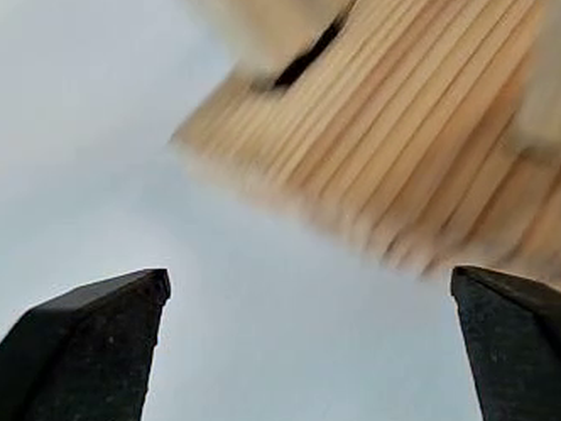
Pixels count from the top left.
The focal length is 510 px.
So how far away from us is the surface at [340, 328] in this picture?
5.2 inches
What depth does the camera see the surface at [480, 384] at?
3.4 inches
Would you say the surface at [27, 357] lies more than 5.9 inches from where the camera is? Reply YES or NO.
NO
What's the straight distance from the surface at [136, 291] over to the surface at [315, 119]?
4.3 inches
